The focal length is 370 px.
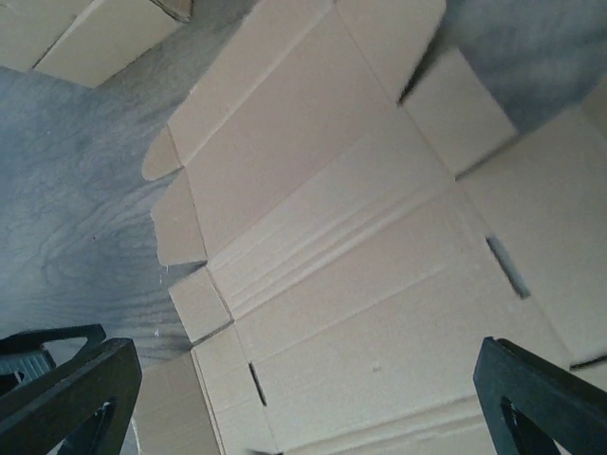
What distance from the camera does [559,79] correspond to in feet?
0.52

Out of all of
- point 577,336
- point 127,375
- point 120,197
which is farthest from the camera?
point 120,197

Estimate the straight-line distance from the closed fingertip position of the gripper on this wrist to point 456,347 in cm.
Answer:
11.3

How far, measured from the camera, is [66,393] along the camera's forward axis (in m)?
0.07

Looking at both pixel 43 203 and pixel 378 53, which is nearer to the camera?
pixel 378 53

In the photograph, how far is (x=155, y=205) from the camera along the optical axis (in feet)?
1.11

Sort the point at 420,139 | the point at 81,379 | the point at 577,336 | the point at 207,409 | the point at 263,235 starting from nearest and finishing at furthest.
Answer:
the point at 81,379, the point at 577,336, the point at 420,139, the point at 263,235, the point at 207,409

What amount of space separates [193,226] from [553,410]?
0.27 metres

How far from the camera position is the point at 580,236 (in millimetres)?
150

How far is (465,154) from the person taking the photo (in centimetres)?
17.9

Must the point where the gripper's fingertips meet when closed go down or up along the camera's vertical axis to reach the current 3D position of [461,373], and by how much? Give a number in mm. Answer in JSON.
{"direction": "down", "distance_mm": 36}

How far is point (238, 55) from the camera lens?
0.28 meters

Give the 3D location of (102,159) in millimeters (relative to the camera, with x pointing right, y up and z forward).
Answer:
(-220, 75, 406)

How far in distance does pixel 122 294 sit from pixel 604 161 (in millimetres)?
386

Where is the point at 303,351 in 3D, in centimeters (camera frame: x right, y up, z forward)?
(0.1, -7.8, 23.2)

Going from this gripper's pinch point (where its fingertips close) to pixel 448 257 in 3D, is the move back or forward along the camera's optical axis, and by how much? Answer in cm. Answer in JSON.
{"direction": "forward", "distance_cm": 8.7}

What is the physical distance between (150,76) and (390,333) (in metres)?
0.32

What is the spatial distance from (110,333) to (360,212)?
31.0 centimetres

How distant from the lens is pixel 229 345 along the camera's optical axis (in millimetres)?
273

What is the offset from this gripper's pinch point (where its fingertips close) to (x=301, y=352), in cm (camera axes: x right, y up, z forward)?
(-0.2, -4.4, 13.8)

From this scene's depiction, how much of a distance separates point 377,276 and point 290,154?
9.9cm

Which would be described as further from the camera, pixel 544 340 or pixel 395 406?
pixel 395 406

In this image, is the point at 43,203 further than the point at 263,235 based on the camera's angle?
Yes

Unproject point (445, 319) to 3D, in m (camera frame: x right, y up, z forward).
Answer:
(0.071, -0.046, 0.181)

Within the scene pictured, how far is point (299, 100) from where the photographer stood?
0.24 metres

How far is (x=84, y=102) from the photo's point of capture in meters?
0.44

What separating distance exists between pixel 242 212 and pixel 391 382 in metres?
0.15
